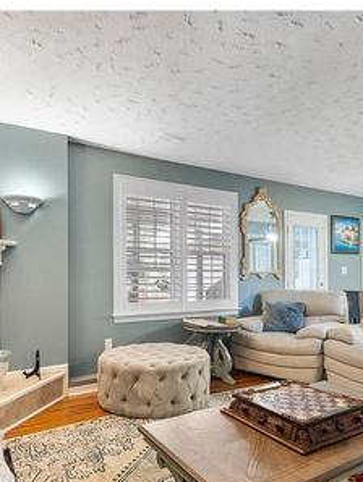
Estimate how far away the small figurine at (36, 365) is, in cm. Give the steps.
Endpoints: (37, 349), (38, 378)
Actual size ≈ 25.0 cm
Size in the image = √((38 - 37)² + (378 - 349)²) = 29 px
Focal length ≈ 340 px
Depth = focal length · actual size / size in the image = 340 · 25.0 / 29 = 293.1 cm
